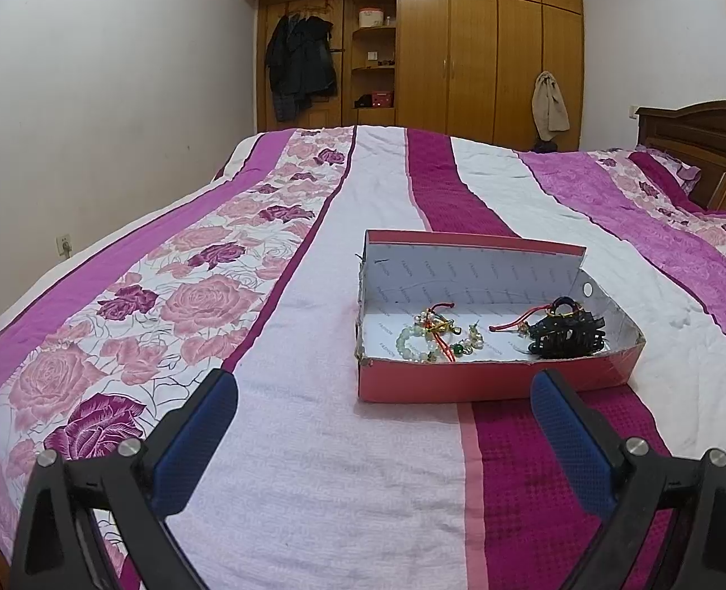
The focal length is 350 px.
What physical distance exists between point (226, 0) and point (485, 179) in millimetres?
2718

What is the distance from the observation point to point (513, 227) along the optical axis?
64.0 cm

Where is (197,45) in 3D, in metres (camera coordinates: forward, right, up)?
(1.782, -1.234, 1.772)

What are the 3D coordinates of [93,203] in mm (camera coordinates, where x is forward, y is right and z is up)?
(1281, -1362, 429)

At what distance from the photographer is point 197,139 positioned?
6.944 ft

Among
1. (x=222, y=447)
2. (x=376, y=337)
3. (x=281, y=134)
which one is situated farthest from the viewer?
(x=281, y=134)

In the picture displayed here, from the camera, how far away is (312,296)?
40.1 cm

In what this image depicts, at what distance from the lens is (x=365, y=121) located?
104.95 inches

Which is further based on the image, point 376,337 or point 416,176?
point 416,176

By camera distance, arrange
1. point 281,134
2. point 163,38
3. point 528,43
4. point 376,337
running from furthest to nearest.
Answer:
1. point 528,43
2. point 163,38
3. point 281,134
4. point 376,337

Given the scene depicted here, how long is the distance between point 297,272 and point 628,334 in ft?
1.325

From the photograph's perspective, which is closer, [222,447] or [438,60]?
[222,447]

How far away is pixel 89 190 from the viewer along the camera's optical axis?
124.3cm

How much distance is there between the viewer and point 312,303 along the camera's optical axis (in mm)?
389

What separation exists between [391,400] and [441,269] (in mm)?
177

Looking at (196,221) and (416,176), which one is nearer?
(196,221)

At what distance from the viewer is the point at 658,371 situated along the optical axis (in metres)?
0.260

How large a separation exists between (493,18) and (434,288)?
2.772 metres

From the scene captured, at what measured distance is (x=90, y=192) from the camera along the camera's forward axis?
1.251 meters

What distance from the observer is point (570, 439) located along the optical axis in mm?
75

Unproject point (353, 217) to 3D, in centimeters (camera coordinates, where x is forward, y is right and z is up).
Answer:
(65.2, -1.9, 14.9)

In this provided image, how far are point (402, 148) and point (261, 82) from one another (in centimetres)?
251.3

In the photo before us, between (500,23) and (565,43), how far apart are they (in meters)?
0.591
